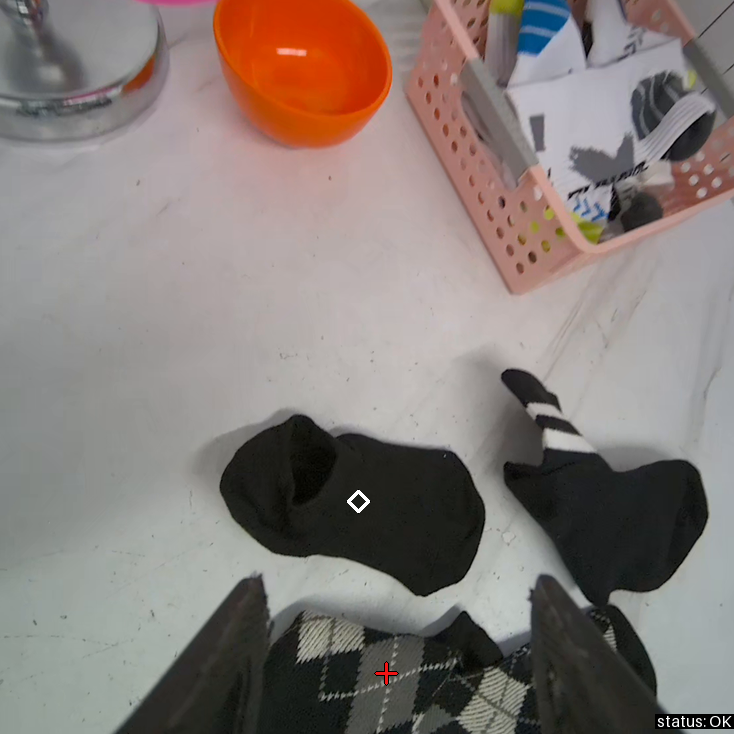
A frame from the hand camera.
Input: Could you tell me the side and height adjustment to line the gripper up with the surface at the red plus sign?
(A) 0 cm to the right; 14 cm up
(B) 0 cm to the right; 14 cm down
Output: B
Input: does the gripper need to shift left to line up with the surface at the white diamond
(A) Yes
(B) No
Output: A
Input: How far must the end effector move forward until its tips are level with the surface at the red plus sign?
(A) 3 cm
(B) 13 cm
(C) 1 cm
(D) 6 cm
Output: D
